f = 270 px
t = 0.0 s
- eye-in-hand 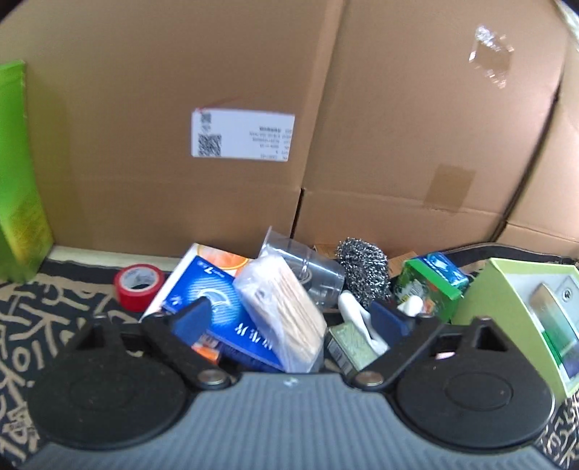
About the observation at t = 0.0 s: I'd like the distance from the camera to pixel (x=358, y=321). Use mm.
Seen from the camera, pixel (x=358, y=321) lies at a depth of 212 mm.
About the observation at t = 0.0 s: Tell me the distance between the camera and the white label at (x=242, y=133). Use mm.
The depth of the white label at (x=242, y=133) is 204 mm.
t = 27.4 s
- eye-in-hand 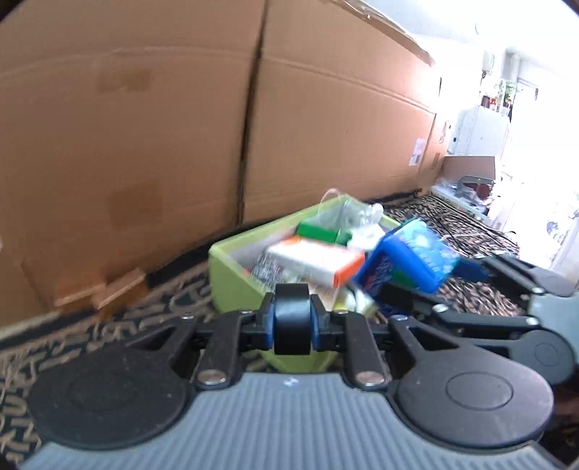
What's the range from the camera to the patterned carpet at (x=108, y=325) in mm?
The camera depth at the patterned carpet at (x=108, y=325) is 271 mm.
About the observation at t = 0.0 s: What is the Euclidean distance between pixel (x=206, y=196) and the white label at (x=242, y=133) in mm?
The 3D distance between pixel (x=206, y=196) and the white label at (x=242, y=133) comes to 66 mm.
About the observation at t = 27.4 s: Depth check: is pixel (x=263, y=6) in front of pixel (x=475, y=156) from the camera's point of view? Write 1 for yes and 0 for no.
1
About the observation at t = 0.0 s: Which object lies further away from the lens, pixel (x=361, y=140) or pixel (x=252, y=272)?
When pixel (x=361, y=140) and pixel (x=252, y=272) are compared by camera distance, the farther is pixel (x=361, y=140).
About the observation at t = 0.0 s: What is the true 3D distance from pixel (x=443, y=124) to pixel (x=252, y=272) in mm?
The segment joining pixel (x=443, y=124) and pixel (x=252, y=272) has a length of 227 mm.
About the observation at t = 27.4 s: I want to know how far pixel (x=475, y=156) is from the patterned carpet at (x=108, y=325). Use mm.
The segment joining pixel (x=475, y=156) and the patterned carpet at (x=108, y=325) has a length of 1276 mm.
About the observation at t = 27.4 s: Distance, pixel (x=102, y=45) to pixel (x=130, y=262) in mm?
distance from pixel (x=102, y=45) to pixel (x=130, y=262) is roughly 286 mm
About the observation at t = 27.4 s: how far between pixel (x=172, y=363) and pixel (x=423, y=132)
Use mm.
Taking depth into account, pixel (x=172, y=363) and pixel (x=423, y=132) are 878 mm apart.
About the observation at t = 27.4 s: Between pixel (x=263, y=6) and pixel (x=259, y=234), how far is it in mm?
As the crow flies, pixel (x=259, y=234) to pixel (x=263, y=6) is 312 mm.
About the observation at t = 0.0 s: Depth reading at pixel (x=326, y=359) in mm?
The photo places pixel (x=326, y=359) at a depth of 204 mm.
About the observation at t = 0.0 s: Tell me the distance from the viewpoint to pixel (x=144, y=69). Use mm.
The camera is separated from pixel (x=144, y=69) by 156 mm.
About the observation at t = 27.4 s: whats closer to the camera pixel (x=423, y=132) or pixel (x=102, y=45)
Of pixel (x=423, y=132) and pixel (x=102, y=45), the one in front from the camera's view is pixel (x=102, y=45).
